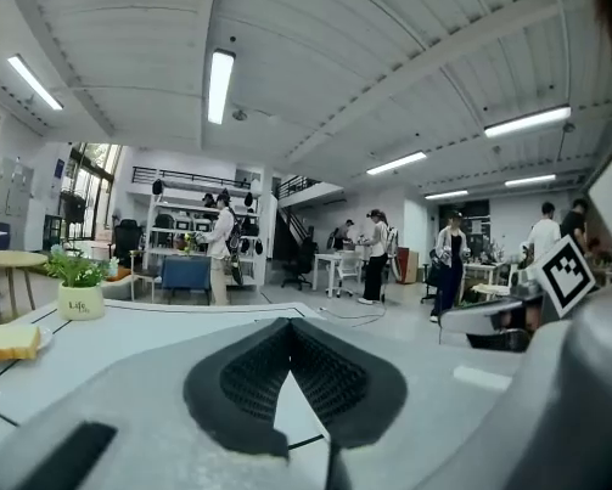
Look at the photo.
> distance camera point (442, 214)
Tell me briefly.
Point (442, 214) is at a depth of 223.2 inches.
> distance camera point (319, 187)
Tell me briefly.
Point (319, 187) is at a depth of 206.5 inches.
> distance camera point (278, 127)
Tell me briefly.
Point (278, 127) is at a depth of 104.9 inches.
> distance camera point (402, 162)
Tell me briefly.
Point (402, 162) is at a depth of 113.9 inches.
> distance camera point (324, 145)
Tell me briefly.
Point (324, 145) is at a depth of 127.7 inches.
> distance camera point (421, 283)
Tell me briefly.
Point (421, 283) is at a depth of 189.3 inches.
